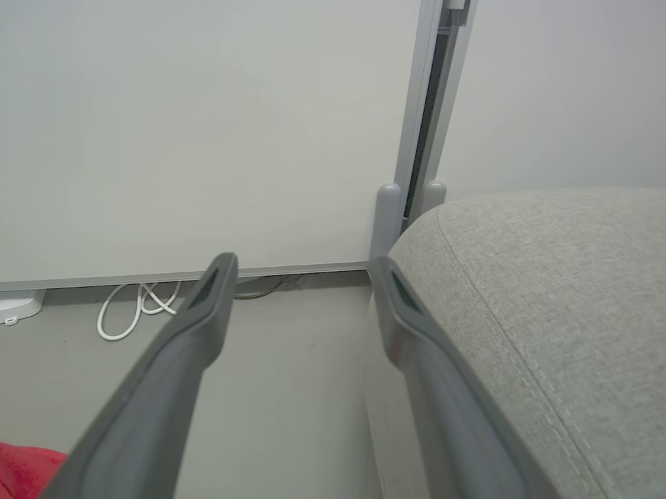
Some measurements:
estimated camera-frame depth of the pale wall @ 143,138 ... 459 mm
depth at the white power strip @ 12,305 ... 572 mm
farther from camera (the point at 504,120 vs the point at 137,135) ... the point at 504,120
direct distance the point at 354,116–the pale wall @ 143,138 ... 304 mm
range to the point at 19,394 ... 468 mm
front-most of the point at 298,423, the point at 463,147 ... the point at 298,423
